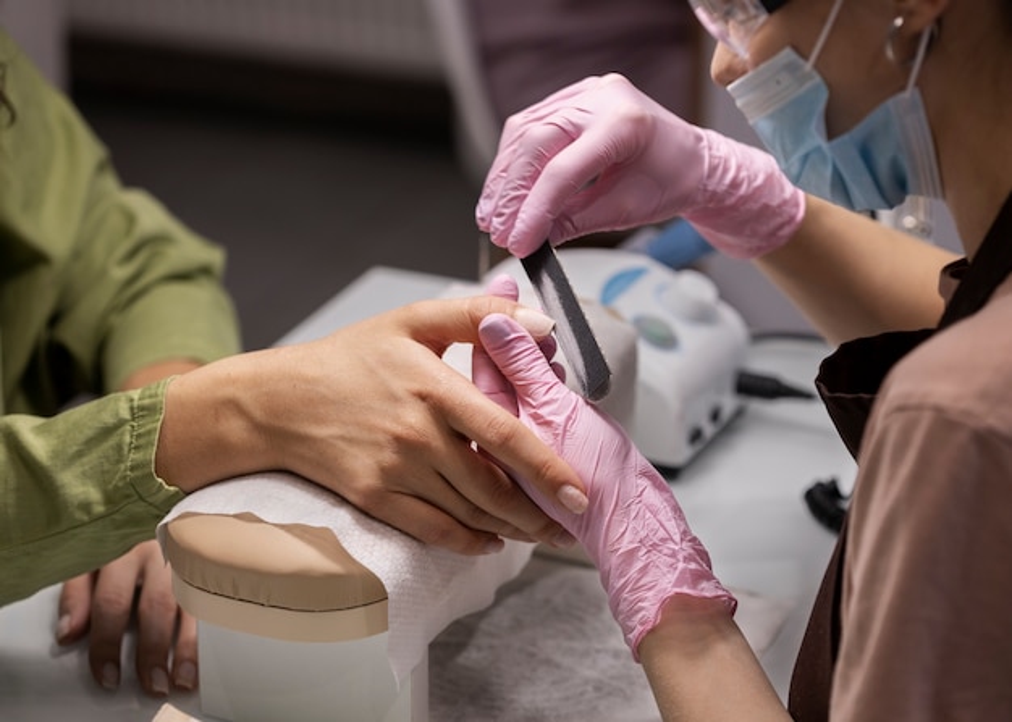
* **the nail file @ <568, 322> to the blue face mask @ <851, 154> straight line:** 18.6 cm
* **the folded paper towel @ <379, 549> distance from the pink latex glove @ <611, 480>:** 13.3 cm
